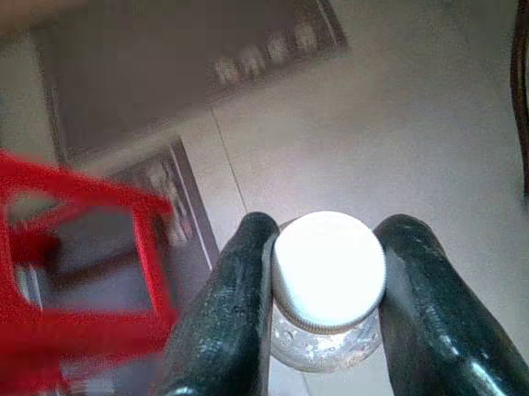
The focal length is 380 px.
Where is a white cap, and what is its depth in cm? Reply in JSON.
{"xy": [327, 259], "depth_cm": 8.5}
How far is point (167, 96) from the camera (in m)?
0.906
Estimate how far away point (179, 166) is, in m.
0.865
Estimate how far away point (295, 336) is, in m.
0.100
